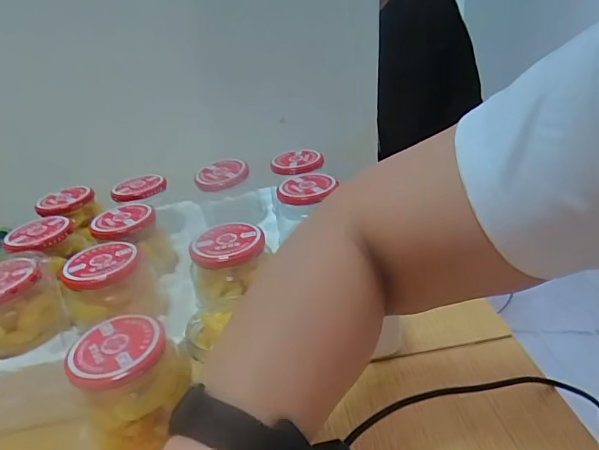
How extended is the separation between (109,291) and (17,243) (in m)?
0.147

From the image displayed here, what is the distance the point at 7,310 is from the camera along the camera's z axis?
40.7cm

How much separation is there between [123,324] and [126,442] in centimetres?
8.5

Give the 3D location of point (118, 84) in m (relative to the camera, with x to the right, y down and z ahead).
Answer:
(-0.233, -0.181, 0.577)

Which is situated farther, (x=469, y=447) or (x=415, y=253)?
(x=469, y=447)

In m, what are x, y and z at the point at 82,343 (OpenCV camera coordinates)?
(-0.165, 0.090, 0.342)

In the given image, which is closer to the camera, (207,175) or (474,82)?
(207,175)

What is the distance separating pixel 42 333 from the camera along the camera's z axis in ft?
1.396

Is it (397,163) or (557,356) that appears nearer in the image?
(397,163)

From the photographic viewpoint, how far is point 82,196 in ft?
1.902

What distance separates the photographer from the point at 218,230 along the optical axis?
17.43 inches

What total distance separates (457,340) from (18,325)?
1.375ft

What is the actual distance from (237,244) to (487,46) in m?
0.726

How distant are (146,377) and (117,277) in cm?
11.4

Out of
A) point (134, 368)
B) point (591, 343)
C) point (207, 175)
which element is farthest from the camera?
point (207, 175)

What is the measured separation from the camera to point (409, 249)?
27.1 cm

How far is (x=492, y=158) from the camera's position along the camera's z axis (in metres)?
0.230

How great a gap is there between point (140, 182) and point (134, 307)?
0.222 meters

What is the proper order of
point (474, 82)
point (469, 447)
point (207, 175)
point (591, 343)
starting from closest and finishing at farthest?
point (469, 447), point (591, 343), point (207, 175), point (474, 82)

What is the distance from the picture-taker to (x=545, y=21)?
0.853 meters

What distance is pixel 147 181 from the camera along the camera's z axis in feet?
1.956

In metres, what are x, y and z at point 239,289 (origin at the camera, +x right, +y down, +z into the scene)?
(-0.055, 0.060, 0.418)

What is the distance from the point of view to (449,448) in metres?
0.355
